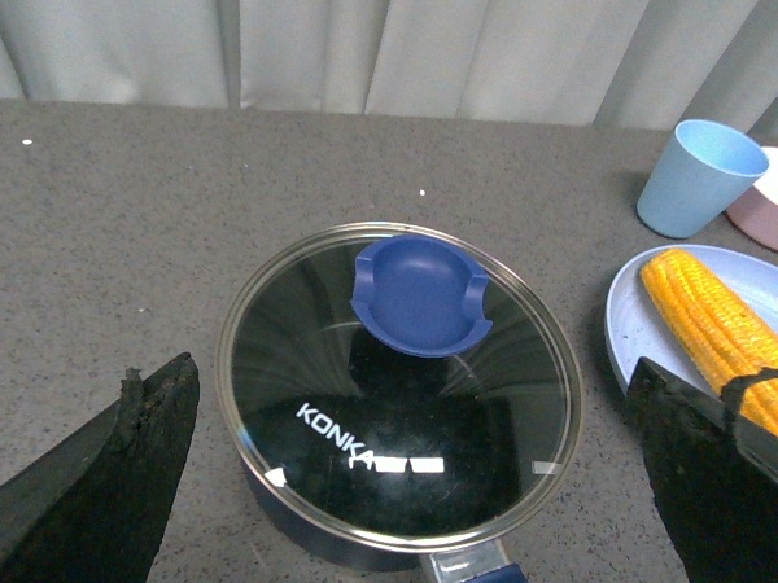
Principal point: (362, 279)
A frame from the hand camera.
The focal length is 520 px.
> Output the position of the corn minus the position of the fingertips, along camera axes x forward, y left, z up, in mm.
(228, -227, -22)
> how far away is the blue cup from the gripper's fingertips in x, y and z? use mm and camera axes x forward, y left, z up, measuring from the fingertips.
(333, -262, 91)
